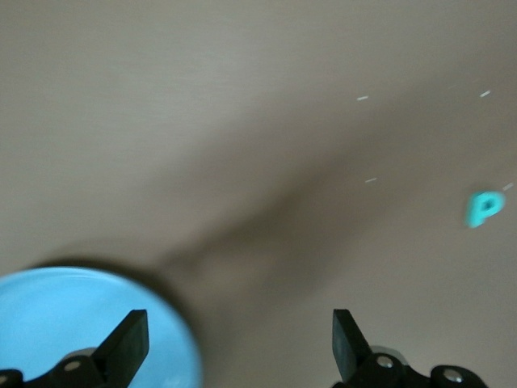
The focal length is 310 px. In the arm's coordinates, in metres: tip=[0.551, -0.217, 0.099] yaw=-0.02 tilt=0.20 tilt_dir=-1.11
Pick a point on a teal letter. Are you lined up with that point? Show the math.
Teal letter: at (485, 204)
Where the gripper would land: (236, 238)
Offset right in the image ≈ 0.229 m
Offset up in the image ≈ 0.018 m
Image right, in the arm's axes = (cos(yaw), sin(yaw)) = (cos(-0.02), sin(-0.02)) = (1.000, -0.020)
Image up, in the arm's axes = (-sin(yaw), cos(yaw)) = (0.020, 1.000)
Move = offset right × image right + offset up × image up = 0.229 × (1.000, -0.020) + 0.018 × (0.020, 1.000) = (0.229, 0.013) m
Target = tip + move = (0.551, -0.217) + (0.229, 0.013) = (0.780, -0.204) m
Length of the move = √(0.229² + 0.013²) = 0.229 m
Lined up (within 0.02 m)? 0.229 ≥ 0.02, so no
